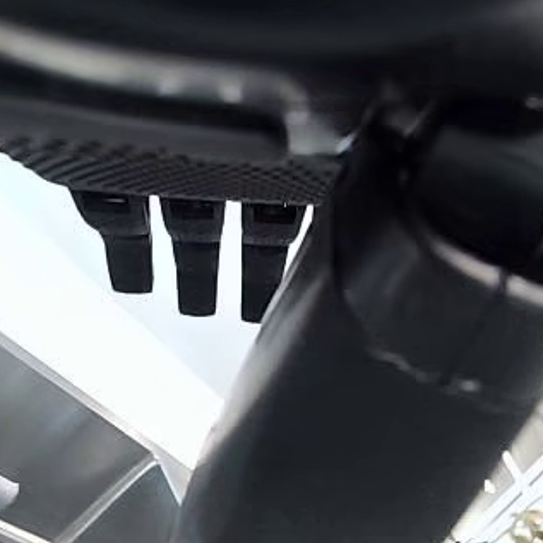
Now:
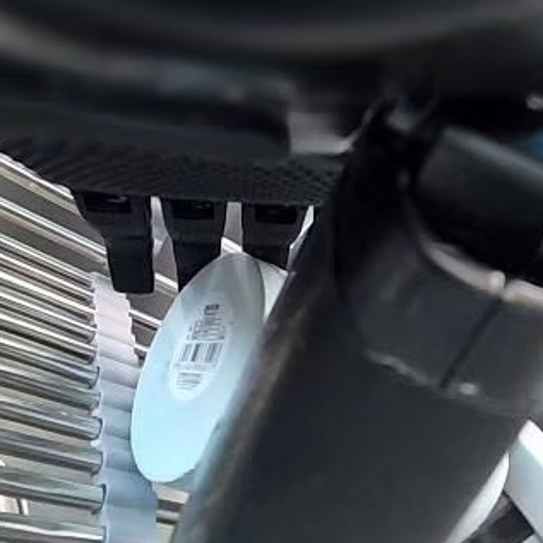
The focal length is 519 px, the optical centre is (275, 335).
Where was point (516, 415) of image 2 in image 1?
on the gripper
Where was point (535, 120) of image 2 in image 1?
on the gripper
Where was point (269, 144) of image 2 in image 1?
on the gripper
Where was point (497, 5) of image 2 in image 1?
on the gripper
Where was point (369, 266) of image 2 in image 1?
on the gripper
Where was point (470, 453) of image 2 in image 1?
on the gripper
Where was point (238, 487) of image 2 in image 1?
on the gripper
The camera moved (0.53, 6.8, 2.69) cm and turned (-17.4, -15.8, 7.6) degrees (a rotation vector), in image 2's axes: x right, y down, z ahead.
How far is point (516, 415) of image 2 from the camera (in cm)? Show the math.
Same point in image 1: it moves with the camera, so can't triangulate
Estimated depth: about 6.2 cm
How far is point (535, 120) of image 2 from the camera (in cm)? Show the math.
Same point in image 1: it moves with the camera, so can't triangulate
Estimated depth: about 5.5 cm
